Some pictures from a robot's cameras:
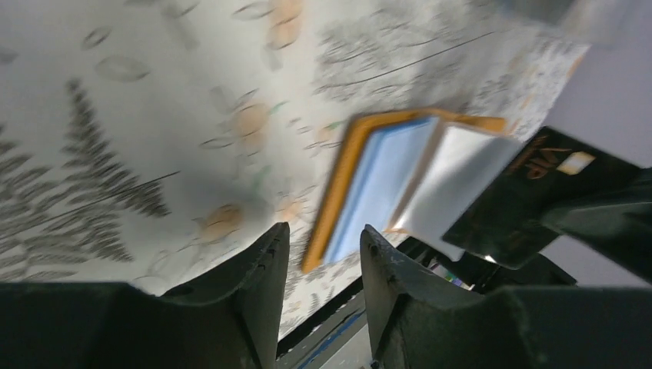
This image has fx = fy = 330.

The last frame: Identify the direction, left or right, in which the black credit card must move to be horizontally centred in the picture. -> Left
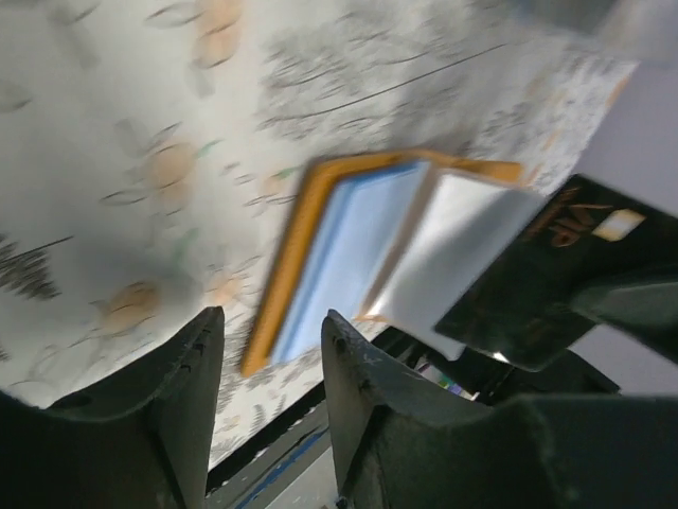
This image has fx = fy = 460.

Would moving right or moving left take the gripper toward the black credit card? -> Right
